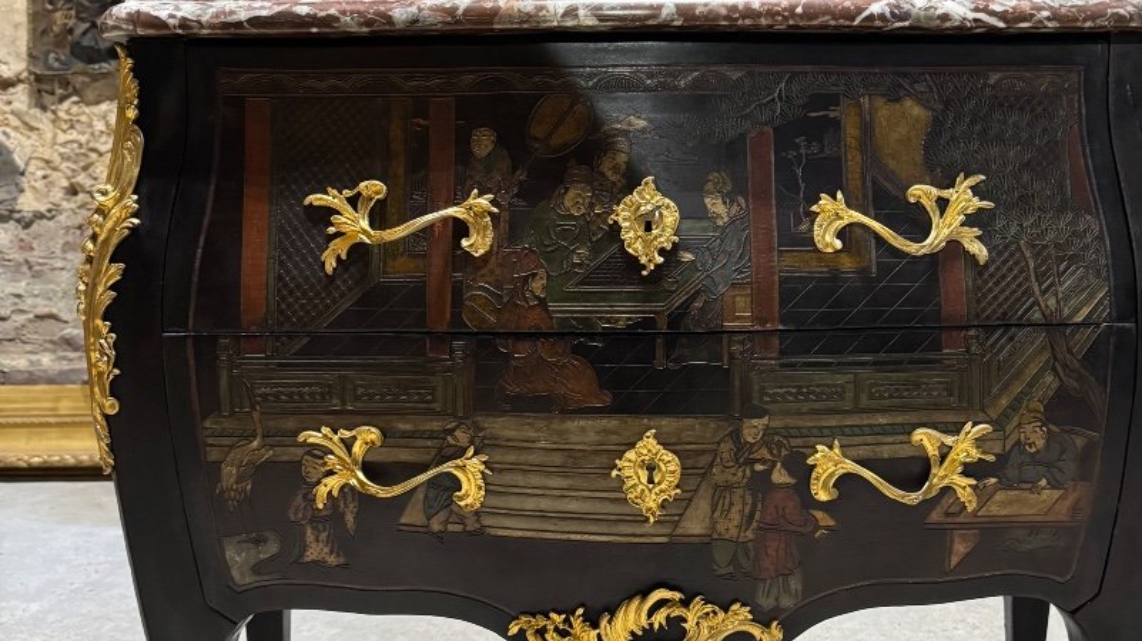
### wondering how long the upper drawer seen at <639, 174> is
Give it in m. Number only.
0.714

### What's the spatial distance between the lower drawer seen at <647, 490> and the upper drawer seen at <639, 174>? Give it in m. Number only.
0.253

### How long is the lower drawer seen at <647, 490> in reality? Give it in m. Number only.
0.742

